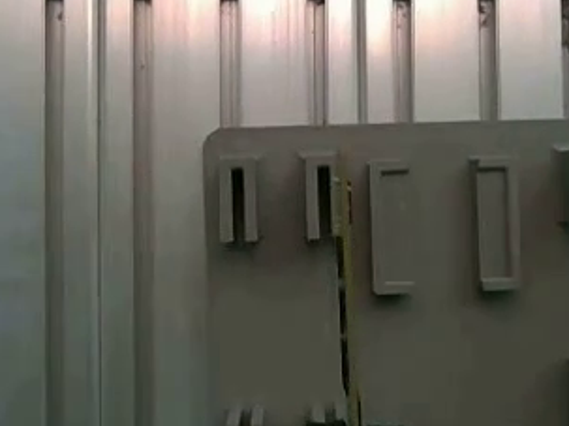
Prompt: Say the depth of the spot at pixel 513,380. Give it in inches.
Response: 13.2in.

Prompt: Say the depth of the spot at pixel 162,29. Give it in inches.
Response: 13.4in.

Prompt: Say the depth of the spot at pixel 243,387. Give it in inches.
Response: 13.2in.

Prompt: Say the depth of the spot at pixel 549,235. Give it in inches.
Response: 13.2in.

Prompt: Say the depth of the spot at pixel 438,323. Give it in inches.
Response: 13.2in.

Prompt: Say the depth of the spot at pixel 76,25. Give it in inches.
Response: 13.4in.

